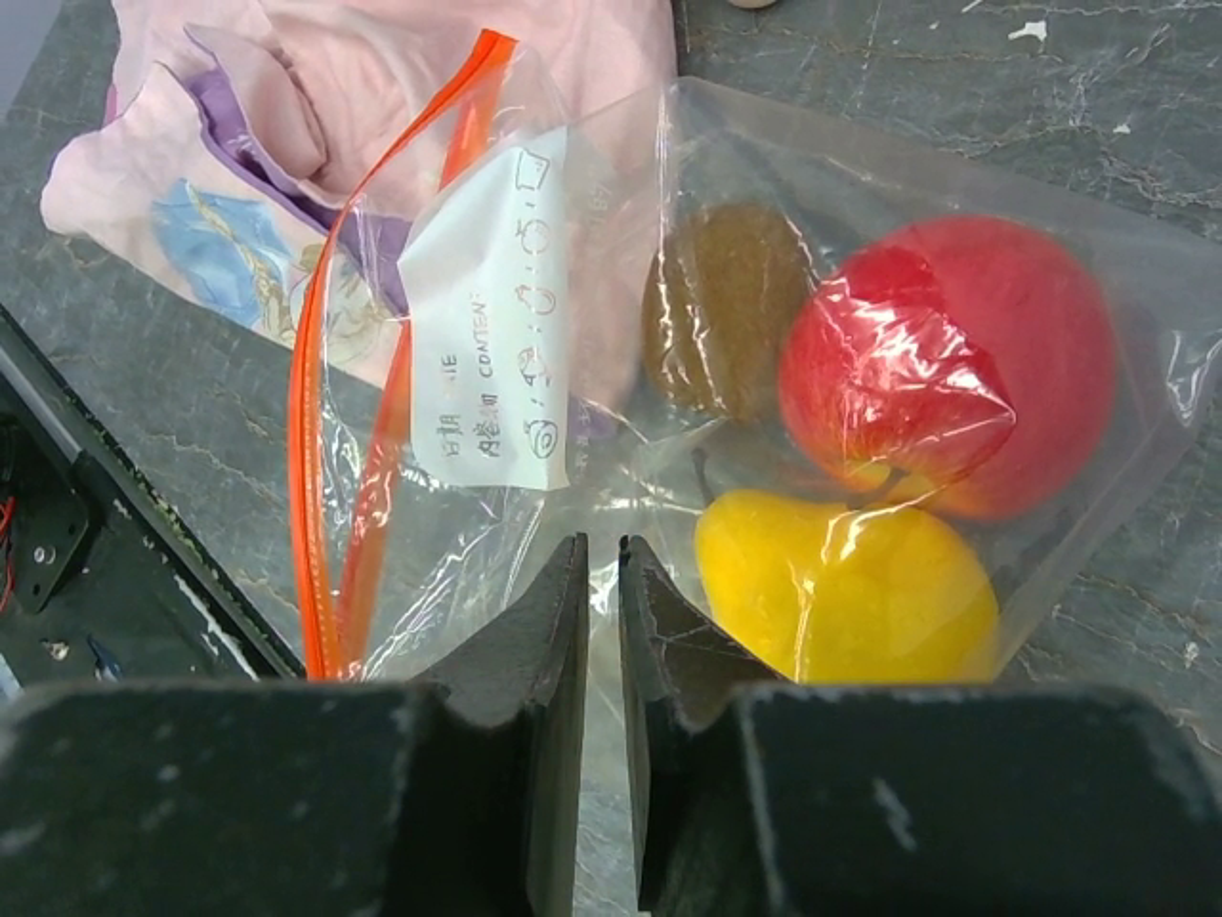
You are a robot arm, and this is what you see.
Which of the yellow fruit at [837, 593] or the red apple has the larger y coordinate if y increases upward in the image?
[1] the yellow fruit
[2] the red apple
2
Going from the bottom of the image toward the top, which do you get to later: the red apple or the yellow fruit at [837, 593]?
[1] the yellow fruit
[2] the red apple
2
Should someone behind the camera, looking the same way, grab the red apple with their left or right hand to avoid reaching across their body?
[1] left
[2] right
2
